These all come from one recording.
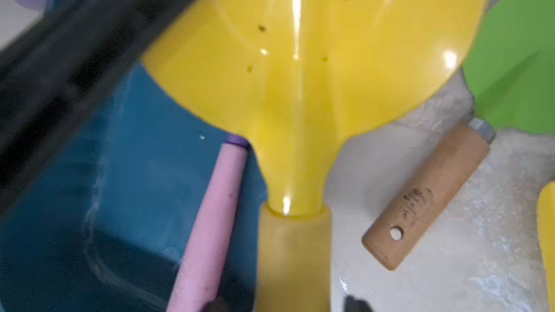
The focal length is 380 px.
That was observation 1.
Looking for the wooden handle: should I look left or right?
Right
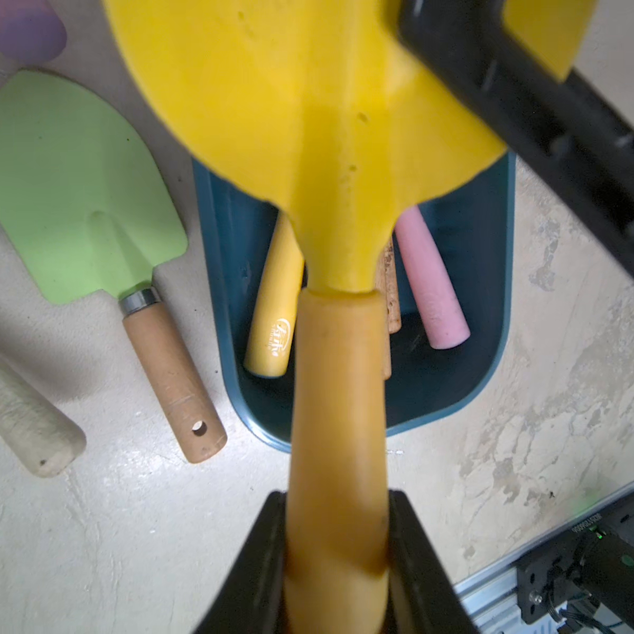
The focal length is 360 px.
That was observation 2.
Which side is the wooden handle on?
Left
